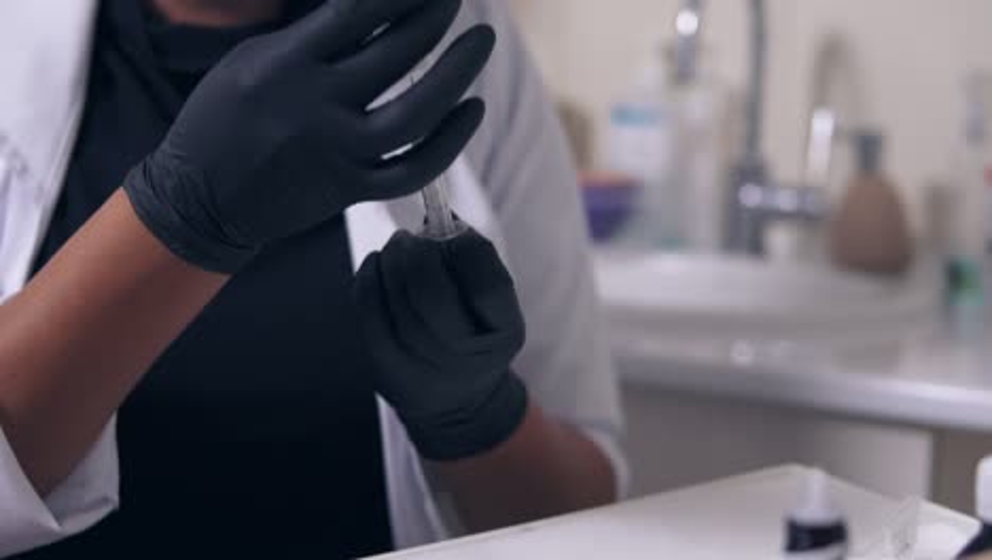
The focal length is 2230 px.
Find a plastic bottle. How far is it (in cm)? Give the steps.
Pixel: (872, 217)
Edge pixels: (865, 130), (874, 272)
Size in the image = √((874 - 865)² + (272 - 130)²) = 142 px
Actual size ≈ 14.5 cm
Distance from the camera = focal length × actual size / size in the image = 2230 × 14.5 / 142 = 227.7 cm
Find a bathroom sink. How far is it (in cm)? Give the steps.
Pixel: (757, 300)
Edge pixels: (600, 291), (935, 308)
Size in the image = √((935 - 600)² + (308 - 291)²) = 335 px
Actual size ≈ 32.9 cm
Distance from the camera = focal length × actual size / size in the image = 2230 × 32.9 / 335 = 219.0 cm
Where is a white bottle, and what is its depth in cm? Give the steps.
Pixel: (647, 158)
Edge pixels: (645, 64), (656, 247)
Size in the image = √((656 - 645)² + (247 - 64)²) = 183 px
Actual size ≈ 19.7 cm
Distance from the camera = focal length × actual size / size in the image = 2230 × 19.7 / 183 = 240.1 cm
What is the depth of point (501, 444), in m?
1.739
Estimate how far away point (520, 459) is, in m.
1.754
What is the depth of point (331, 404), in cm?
175.4
